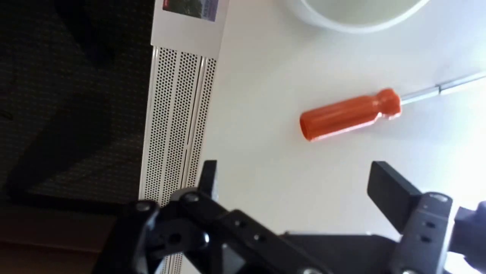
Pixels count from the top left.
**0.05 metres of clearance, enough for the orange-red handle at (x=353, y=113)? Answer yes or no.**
Yes.

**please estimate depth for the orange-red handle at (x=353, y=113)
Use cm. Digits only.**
24.6

